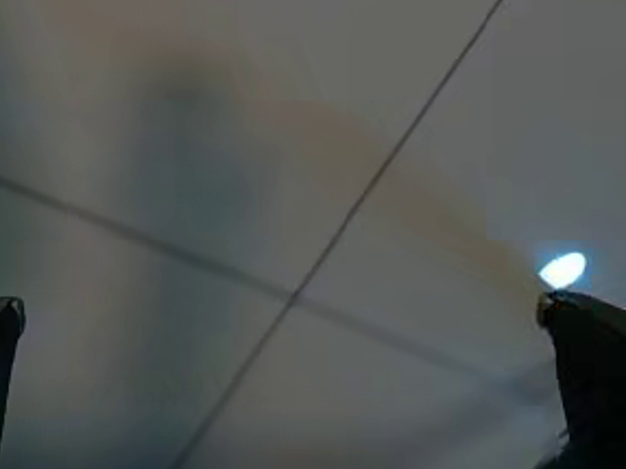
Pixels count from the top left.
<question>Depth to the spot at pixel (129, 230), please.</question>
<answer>29.2 inches</answer>
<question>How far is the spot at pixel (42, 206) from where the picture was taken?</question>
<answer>27.5 inches</answer>
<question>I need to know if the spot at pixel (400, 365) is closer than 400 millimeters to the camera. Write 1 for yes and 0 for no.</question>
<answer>0</answer>
